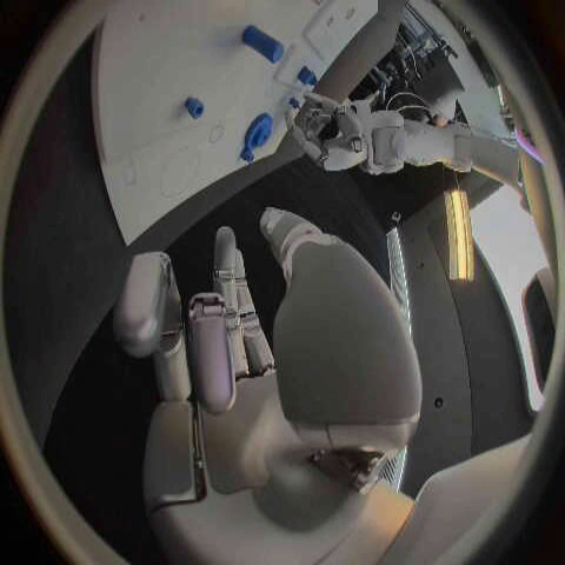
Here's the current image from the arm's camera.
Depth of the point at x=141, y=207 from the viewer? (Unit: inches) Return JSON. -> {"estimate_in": 5.5}
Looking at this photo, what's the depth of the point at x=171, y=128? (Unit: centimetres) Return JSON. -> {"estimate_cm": 10.5}
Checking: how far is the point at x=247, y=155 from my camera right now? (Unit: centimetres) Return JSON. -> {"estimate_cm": 25.5}
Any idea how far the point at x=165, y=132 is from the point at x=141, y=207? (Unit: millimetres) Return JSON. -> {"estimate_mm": 79}
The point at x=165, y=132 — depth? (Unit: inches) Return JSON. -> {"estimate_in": 4.0}
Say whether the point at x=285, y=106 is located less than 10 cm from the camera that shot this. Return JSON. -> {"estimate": false}
